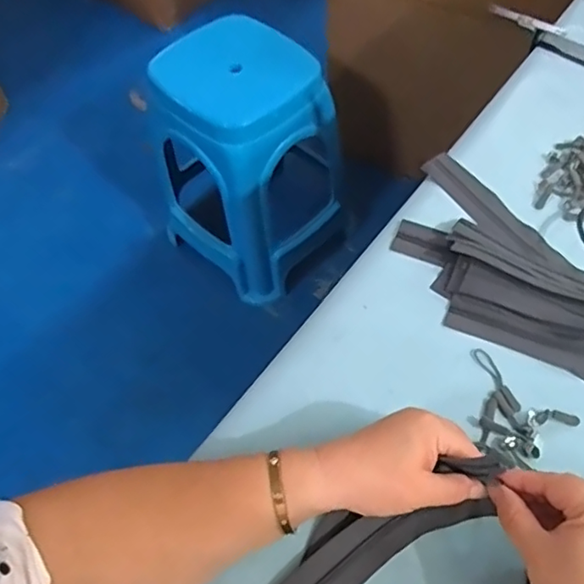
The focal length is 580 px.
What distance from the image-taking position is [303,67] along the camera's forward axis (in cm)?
115.9

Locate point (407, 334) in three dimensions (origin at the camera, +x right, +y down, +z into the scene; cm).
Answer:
(10.5, 3.9, 50.9)

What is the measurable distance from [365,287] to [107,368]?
1262mm

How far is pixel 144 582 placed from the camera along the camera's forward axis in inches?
14.03

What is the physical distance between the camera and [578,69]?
2.325ft

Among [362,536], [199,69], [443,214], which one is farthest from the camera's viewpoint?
[199,69]

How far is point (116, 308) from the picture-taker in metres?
1.618

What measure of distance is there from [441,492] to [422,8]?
1141mm

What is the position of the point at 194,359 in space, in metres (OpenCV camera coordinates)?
(-0.258, 0.197, 1.655)

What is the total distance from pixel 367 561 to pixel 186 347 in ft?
4.243

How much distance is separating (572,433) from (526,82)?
45.1 cm

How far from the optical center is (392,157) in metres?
1.452

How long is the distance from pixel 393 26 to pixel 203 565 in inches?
47.68

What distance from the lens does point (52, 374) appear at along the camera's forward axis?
1634 millimetres

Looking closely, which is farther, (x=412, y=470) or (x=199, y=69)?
(x=199, y=69)

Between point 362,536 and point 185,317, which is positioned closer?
point 362,536

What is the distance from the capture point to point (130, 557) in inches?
14.00

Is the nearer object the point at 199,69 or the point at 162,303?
the point at 199,69

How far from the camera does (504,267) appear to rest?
522 millimetres

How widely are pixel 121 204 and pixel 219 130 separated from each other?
60.6 centimetres

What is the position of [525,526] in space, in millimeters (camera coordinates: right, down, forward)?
(147, 148, 335)

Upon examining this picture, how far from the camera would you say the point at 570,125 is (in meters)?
0.649

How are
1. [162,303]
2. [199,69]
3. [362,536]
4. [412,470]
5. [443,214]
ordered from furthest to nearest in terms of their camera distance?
[162,303] > [199,69] > [443,214] > [362,536] > [412,470]
